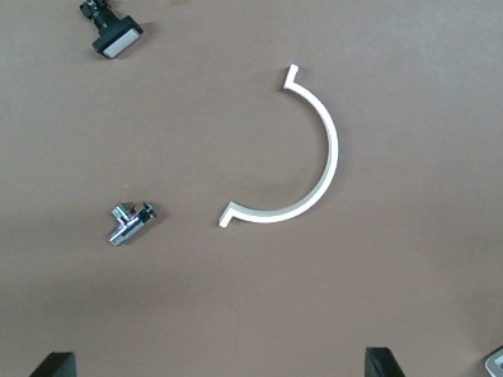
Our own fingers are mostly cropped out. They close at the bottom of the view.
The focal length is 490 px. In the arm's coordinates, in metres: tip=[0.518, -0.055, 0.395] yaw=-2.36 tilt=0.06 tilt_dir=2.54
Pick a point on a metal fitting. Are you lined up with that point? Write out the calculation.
Metal fitting: at (128, 224)
Where the gripper would land: (241, 179)
Error right in the image ≈ -0.126 m
Error up in the image ≈ -0.045 m
Image right, in the arm's axes = (cos(yaw), sin(yaw)) = (cos(-2.36), sin(-2.36)) = (-0.710, -0.704)
Image up, in the arm's axes = (-sin(yaw), cos(yaw)) = (0.704, -0.710)
Move = error right × image right + error up × image up = -0.126 × (-0.710, -0.704) + (-0.045) × (0.704, -0.710) = (0.058, 0.121) m
Target = tip + move = (0.518, -0.055) + (0.058, 0.121) = (0.576, 0.066) m
Distance to move = √(0.058² + 0.121²) = 0.134 m
Lined up (within 0.02 m)? 0.134 ≥ 0.02, so no
